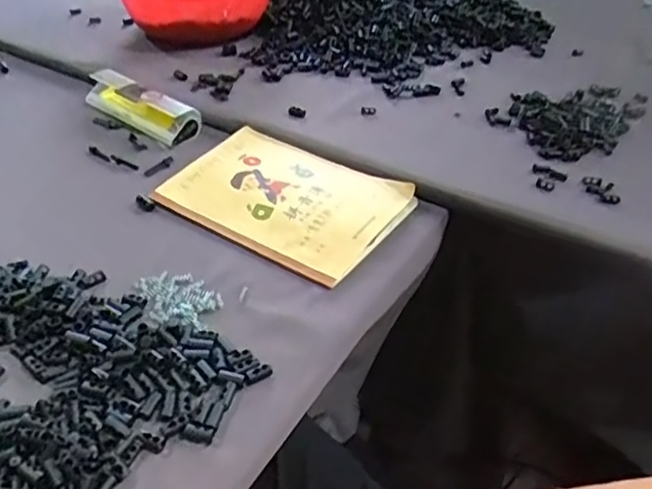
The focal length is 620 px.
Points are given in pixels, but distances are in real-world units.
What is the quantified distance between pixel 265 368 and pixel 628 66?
70.4 cm

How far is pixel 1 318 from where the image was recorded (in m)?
0.457

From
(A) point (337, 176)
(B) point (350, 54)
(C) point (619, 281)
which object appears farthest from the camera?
(B) point (350, 54)

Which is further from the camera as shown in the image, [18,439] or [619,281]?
[619,281]

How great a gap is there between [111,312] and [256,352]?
0.386 ft

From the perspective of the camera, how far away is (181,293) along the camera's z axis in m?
0.487

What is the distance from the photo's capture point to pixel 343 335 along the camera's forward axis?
0.462 meters

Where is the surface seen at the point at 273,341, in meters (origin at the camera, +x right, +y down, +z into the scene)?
(-0.038, 0.071, 0.454)

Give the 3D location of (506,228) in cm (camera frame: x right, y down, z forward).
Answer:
(16.8, -1.5, 58.5)

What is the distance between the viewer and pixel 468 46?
2.791ft

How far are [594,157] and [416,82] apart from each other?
0.759 feet

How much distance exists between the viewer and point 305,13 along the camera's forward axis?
860mm

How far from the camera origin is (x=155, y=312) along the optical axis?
473 millimetres

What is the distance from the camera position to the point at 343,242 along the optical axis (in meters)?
0.535

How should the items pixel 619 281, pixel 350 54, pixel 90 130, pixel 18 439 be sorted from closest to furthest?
pixel 18 439 < pixel 619 281 < pixel 90 130 < pixel 350 54

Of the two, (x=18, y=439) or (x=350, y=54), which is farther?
(x=350, y=54)

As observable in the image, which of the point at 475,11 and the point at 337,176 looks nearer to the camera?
the point at 337,176

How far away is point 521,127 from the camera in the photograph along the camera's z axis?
0.684 metres

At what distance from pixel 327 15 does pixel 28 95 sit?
1.333ft

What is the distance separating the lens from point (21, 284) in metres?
0.483

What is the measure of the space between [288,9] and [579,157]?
0.449m

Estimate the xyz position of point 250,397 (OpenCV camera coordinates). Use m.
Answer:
(-0.051, 0.102, 0.416)

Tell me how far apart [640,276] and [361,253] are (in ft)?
0.729
